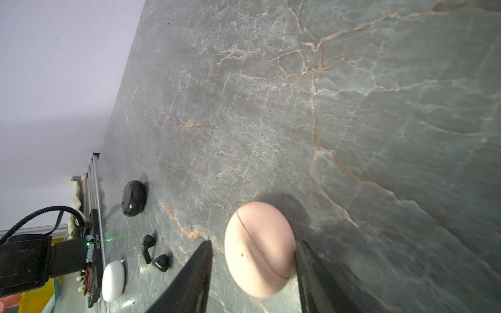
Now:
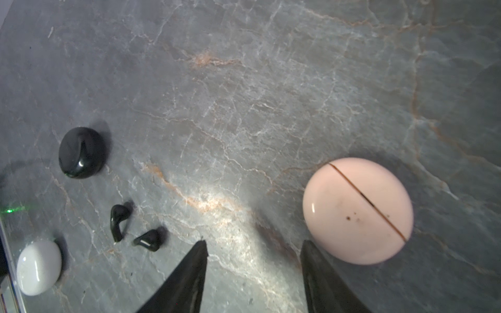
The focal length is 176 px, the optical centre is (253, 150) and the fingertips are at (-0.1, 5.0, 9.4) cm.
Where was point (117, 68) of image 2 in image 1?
[152, 137]
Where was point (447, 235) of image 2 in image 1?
[353, 264]
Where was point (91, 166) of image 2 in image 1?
[136, 207]
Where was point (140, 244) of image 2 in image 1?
[156, 266]
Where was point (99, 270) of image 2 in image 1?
[140, 286]
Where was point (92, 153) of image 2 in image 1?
[137, 198]
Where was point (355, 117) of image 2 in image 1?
[276, 155]
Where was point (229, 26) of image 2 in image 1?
[203, 97]
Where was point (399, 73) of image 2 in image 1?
[302, 112]
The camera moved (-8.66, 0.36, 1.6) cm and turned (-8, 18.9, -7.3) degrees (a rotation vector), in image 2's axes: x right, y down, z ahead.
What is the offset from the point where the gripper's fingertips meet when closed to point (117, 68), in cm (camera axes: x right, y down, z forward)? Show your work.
In image 1: (152, 137)
Lens distortion: small
With the camera's turn undone = (152, 137) rotated by (8, -18.9, 7.3) degrees = (53, 81)
Disparity in x = 53 − 117 = -64 px
Pixels from centre = 53 − 253 = -200 px
Depth = (focal length × move right − pixels from centre × move ahead) / disparity = (176 × (-8.66) − (-200) × 1.6) / (-64) = (-1524.16 − (-320)) / (-64) = -1204.16 / (-64) = 18.8 cm
Right of the camera ≈ -14.5 cm
Down from the camera ≈ -8.2 cm
From the fingertips = (right, down, depth) − fingertips = (-14.5, -8.2, 18.8) − (-0.1, 5.0, 9.4) = (-14.4, -13.2, 9.4) cm
Would closing now pinch that exact spot? no
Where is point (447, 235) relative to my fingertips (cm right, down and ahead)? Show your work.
In image 1: (353, 264)
Lens distortion: small
With the camera's turn undone = (353, 264) rotated by (8, -18.9, 7.3) degrees = (271, 229)
Disparity in x = 271 − 447 = -176 px
Pixels from centre = 271 − 253 = 18 px
Depth = (focal length × move right − pixels from centre × move ahead) / disparity = (176 × (-8.66) − 18 × 1.6) / (-176) = (-1524.16 − 28.8) / (-176) = -1552.96 / (-176) = 8.8 cm
Right of the camera ≈ 9.7 cm
Down from the camera ≈ 4.0 cm
From the fingertips = (right, down, depth) − fingertips = (9.7, 4.0, 8.8) − (-0.1, 5.0, 9.4) = (9.8, -1.0, -0.6) cm
Would closing now pinch that exact spot? no
